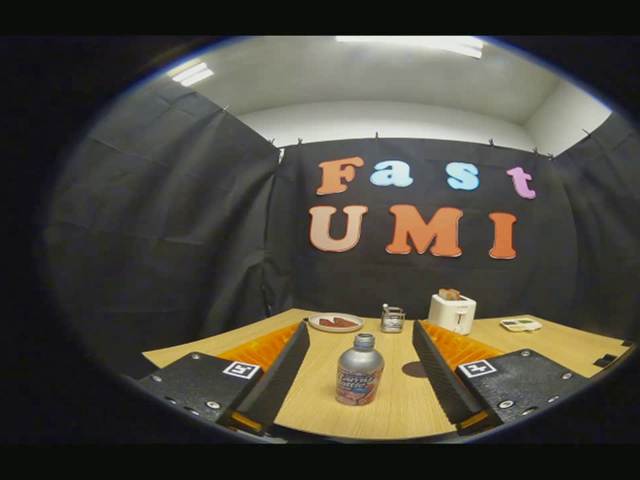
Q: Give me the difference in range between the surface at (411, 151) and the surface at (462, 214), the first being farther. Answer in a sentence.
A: Behind the surface at (462, 214), at a greater camera distance, sits the surface at (411, 151), by 13.0 centimetres.
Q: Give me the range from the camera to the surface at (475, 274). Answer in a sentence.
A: The distance from the camera to the surface at (475, 274) is 77.8 centimetres.
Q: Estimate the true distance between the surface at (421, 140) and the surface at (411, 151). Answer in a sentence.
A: Measured in 3D, the distance from the surface at (421, 140) to the surface at (411, 151) is 10.6 centimetres.
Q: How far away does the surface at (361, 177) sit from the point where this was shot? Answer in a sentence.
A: The surface at (361, 177) has a depth from the camera of 103.7 centimetres.
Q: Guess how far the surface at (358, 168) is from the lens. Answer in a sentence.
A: The surface at (358, 168) lies at roughly 105.0 centimetres from the camera.
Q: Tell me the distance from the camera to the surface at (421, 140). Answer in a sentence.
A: The estimated depth of the surface at (421, 140) from the camera is 95.4 centimetres.
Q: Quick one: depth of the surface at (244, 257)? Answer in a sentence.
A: The camera's distance to the surface at (244, 257) comes out to 109.9 centimetres.
